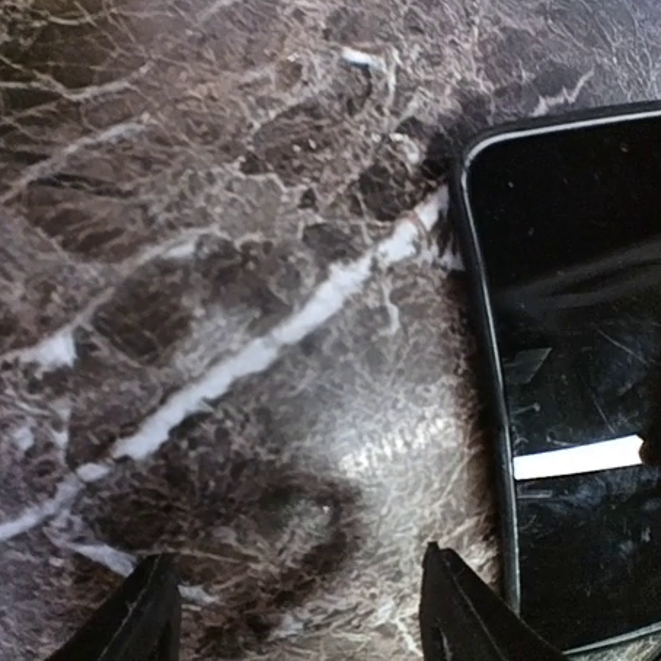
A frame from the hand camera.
Projected onto the approach axis, the distance from the fingertips to the phone seen at column 597, row 223 comes to 0.040 m.
From the hand's current position, the phone seen at column 597, row 223 is to the right.
To bring the jaws onto the phone seen at column 597, row 223 vertically in the wrist view, the gripper should travel 0.065 m up.
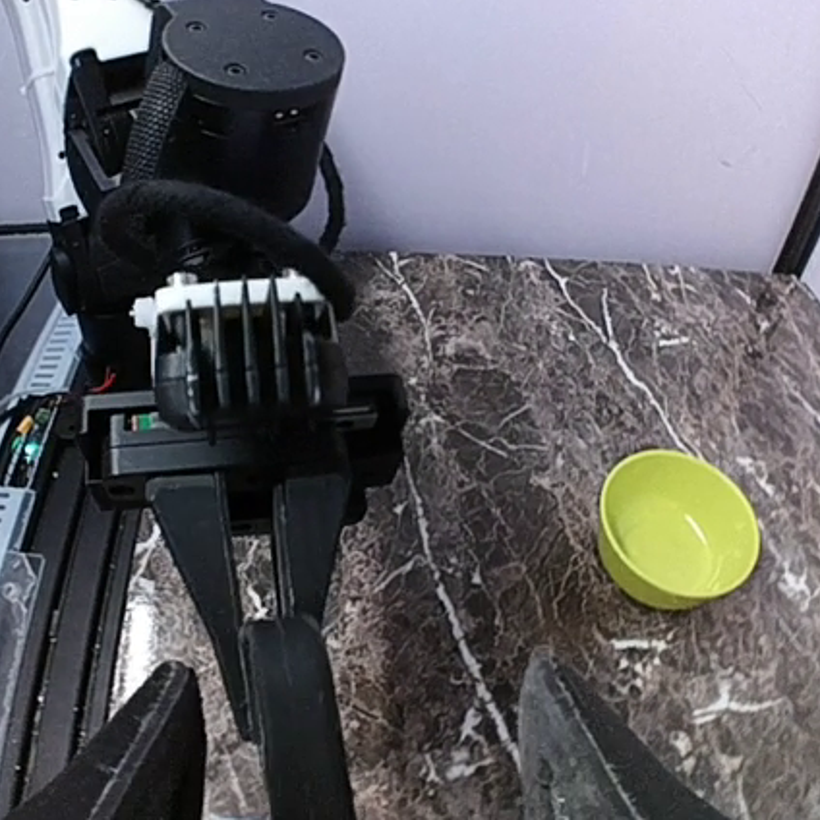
Projected onto the approach axis, the distance from the fingertips to the lime green bowl seen at column 681, row 538 comes to 0.253 m.
From the hand's current position, the lime green bowl seen at column 681, row 538 is to the right.
